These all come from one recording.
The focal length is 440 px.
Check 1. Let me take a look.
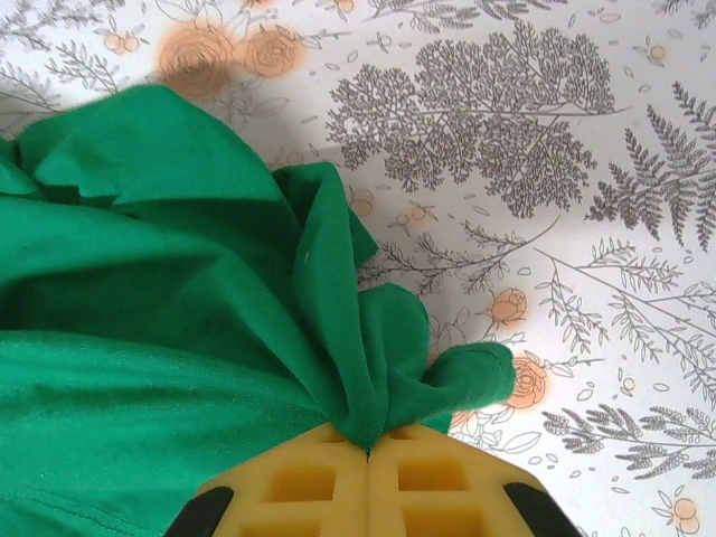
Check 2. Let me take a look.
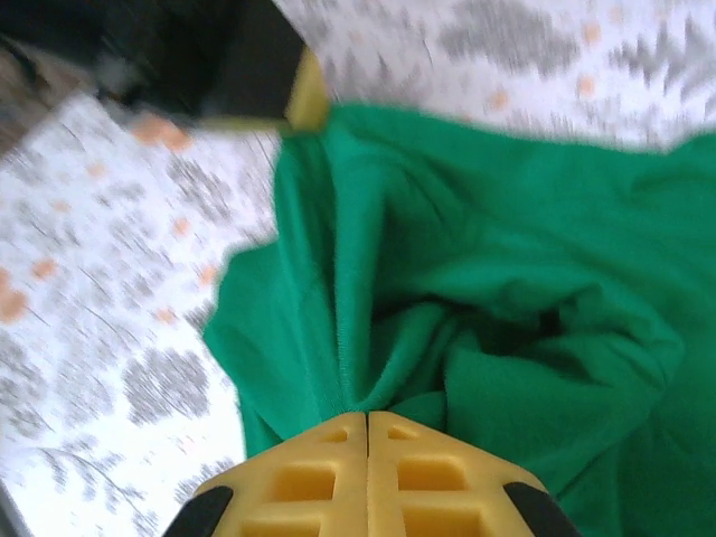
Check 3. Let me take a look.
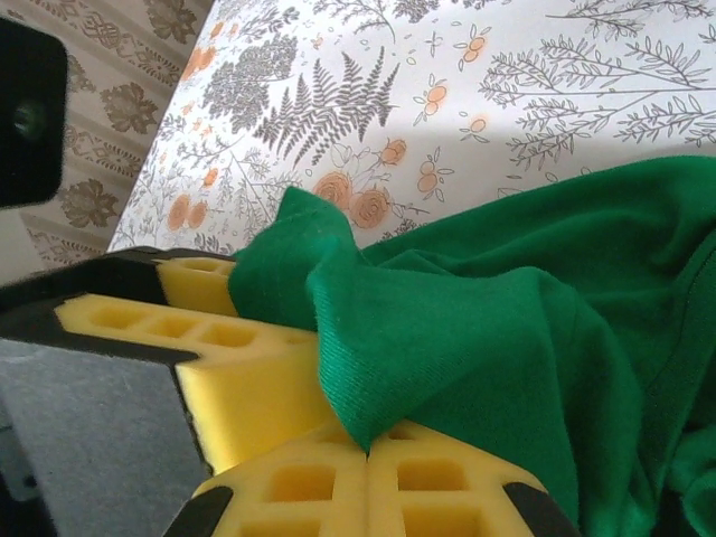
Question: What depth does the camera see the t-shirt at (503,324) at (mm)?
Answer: The camera is 102 mm from the t-shirt at (503,324).

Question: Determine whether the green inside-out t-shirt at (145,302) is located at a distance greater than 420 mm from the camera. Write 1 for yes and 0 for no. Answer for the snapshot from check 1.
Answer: 0

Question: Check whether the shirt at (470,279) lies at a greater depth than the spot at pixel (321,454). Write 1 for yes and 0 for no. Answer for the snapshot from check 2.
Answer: 1

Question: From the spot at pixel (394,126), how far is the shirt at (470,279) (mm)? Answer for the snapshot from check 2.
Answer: 94 mm

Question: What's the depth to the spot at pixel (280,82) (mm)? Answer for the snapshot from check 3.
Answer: Looks like 395 mm.

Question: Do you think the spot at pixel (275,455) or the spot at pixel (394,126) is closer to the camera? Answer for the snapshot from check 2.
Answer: The spot at pixel (275,455) is nearer the lens.

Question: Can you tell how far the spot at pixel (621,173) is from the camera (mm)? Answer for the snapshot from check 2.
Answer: 243 mm from the camera.

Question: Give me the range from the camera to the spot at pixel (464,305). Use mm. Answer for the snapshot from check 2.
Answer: Somewhere near 201 mm.

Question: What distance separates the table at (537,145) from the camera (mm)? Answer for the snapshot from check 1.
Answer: About 232 mm from the camera.

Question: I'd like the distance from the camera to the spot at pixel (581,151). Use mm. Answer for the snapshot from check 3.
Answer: 206 mm, roughly.

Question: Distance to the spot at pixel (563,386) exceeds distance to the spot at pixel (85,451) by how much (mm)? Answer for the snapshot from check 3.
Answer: The spot at pixel (563,386) is farther by 60 mm.

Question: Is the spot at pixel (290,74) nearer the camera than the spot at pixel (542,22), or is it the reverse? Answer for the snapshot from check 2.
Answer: The spot at pixel (290,74) is closest.

